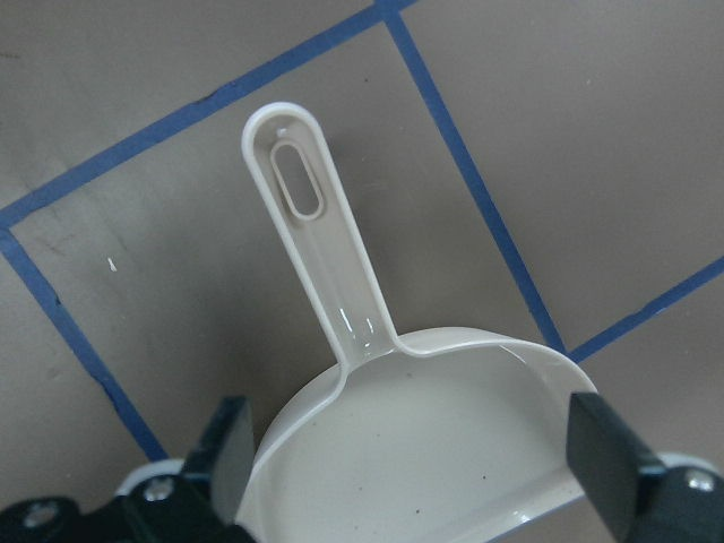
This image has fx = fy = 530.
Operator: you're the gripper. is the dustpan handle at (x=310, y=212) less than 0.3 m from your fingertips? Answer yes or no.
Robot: yes
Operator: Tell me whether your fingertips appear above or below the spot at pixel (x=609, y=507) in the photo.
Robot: above
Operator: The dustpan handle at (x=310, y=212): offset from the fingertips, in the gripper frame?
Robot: left: 0.049 m; up: 0.041 m; forward: 0.149 m
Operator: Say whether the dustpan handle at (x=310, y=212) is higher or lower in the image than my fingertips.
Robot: higher
